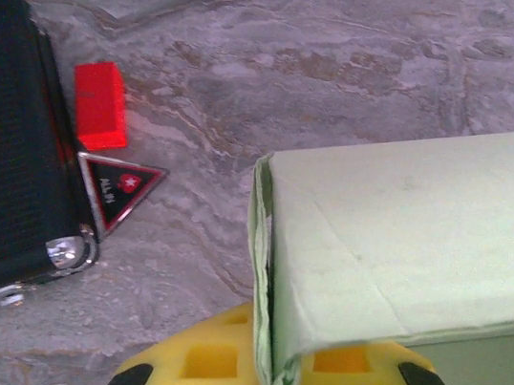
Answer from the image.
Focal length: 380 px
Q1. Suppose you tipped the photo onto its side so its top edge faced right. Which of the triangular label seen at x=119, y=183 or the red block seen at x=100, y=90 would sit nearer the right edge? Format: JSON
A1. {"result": "the red block"}

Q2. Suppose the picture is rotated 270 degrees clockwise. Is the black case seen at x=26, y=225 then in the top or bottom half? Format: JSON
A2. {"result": "bottom"}

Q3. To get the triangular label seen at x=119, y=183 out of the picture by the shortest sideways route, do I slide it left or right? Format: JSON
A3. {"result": "left"}

